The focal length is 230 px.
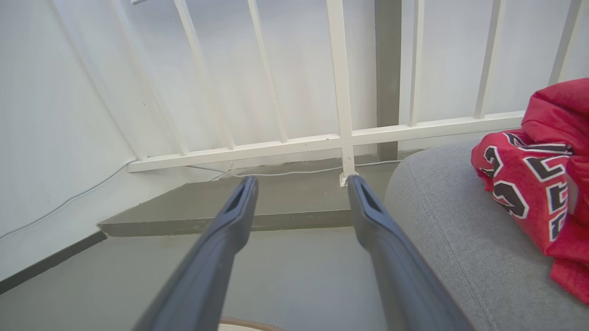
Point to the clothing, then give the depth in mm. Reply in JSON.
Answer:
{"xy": [538, 184], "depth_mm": 188}

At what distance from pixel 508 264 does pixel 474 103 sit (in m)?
0.68

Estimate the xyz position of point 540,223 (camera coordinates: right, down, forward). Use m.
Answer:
(0.224, 0.055, 0.193)

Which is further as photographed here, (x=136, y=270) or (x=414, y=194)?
(x=136, y=270)

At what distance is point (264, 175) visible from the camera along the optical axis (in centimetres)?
98.2

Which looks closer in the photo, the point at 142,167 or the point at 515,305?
the point at 515,305

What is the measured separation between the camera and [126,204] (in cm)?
94.6

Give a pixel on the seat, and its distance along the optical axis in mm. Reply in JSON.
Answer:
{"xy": [451, 239], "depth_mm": 270}

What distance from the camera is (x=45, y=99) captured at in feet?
2.27

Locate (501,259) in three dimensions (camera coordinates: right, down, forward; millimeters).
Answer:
(213, 99, 221)

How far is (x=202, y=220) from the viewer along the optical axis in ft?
2.66

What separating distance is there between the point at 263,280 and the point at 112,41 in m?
0.92

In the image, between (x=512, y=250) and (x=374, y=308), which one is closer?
(x=512, y=250)

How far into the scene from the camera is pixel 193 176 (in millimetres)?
1061

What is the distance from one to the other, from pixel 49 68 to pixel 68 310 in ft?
2.51

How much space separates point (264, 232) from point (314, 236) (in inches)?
7.16

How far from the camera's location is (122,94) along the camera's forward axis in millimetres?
806

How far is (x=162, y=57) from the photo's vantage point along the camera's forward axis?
0.78 metres

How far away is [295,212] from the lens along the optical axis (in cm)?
74.2
